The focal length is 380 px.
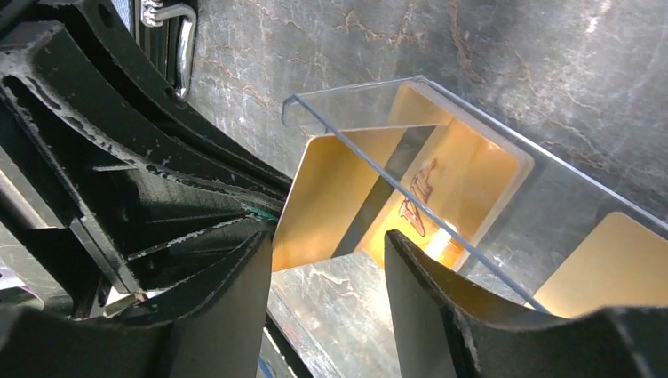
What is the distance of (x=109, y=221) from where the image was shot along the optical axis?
0.127 meters

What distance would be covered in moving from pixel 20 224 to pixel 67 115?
40mm

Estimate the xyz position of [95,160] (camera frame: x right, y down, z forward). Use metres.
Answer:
(-0.072, -0.009, 0.115)

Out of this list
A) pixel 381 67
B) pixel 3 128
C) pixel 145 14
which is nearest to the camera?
pixel 3 128

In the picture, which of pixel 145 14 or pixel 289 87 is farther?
pixel 145 14

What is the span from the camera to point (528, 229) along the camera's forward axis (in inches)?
5.43

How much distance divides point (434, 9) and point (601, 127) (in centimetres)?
6.9

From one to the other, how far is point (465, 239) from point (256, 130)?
176 mm

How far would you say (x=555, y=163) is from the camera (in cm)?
12.4

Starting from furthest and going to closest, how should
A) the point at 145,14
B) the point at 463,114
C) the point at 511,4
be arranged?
the point at 145,14, the point at 463,114, the point at 511,4

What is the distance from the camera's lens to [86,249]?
0.137 meters

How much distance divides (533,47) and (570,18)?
0.040 feet

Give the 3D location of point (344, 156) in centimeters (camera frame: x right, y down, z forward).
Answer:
(0.3, -1.1, 13.0)

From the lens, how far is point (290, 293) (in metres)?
0.310

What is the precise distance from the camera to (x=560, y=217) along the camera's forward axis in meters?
0.128

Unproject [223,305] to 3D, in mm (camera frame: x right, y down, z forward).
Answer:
(-23, 25, 80)

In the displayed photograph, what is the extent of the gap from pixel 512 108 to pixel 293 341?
0.917ft

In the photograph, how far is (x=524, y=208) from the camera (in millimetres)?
137

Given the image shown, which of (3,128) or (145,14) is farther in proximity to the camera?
(145,14)

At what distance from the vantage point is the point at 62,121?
0.339ft

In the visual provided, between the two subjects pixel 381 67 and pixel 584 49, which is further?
pixel 381 67

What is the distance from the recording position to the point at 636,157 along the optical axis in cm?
10.7

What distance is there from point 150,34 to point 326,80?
0.177 m
